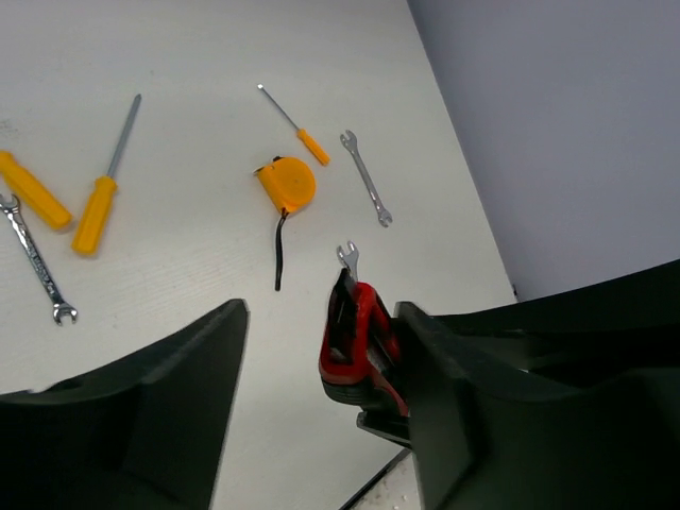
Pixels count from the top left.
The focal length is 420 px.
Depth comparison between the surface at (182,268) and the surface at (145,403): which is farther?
surface at (182,268)
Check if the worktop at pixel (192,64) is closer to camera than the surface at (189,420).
no
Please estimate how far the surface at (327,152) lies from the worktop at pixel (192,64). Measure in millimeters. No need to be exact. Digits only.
179
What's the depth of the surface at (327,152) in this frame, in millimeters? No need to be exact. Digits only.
517
